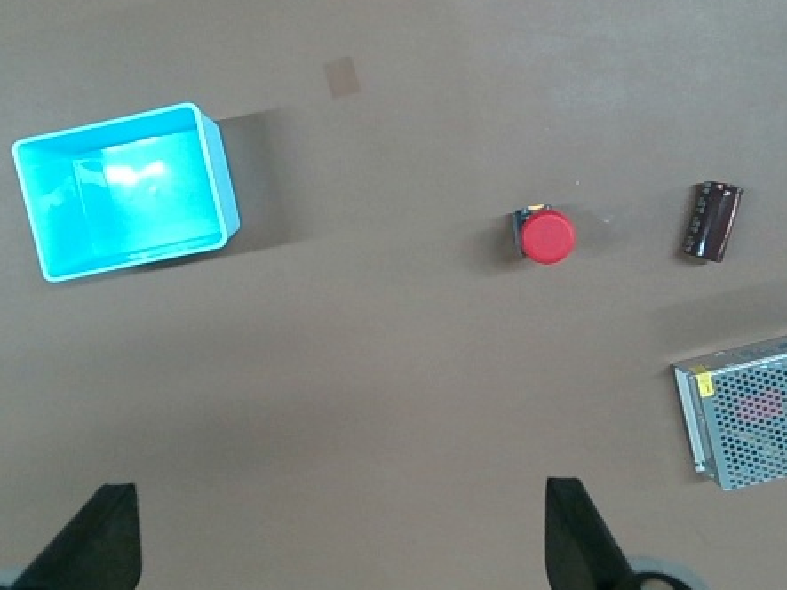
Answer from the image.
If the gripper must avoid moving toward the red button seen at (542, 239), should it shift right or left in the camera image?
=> left
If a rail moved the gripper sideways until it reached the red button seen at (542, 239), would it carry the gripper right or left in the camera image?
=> right
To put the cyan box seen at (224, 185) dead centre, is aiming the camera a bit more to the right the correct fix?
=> no
